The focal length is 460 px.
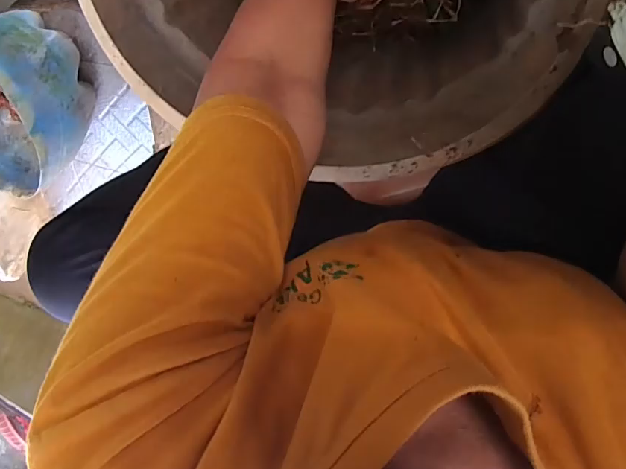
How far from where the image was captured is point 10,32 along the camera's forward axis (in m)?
0.436

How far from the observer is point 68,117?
506mm

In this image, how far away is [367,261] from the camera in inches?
9.49

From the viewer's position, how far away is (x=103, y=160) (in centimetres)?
69.1

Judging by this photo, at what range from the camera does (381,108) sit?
376 mm

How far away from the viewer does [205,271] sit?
0.185 m

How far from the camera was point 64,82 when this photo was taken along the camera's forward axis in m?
0.487

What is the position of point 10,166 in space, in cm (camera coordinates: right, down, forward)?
(-48.6, -8.3, 60.6)

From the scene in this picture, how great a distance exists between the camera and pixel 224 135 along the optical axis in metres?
0.225

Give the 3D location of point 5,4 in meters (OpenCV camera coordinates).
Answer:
(-0.469, -0.303, 0.497)

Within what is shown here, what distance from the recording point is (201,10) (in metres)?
0.402
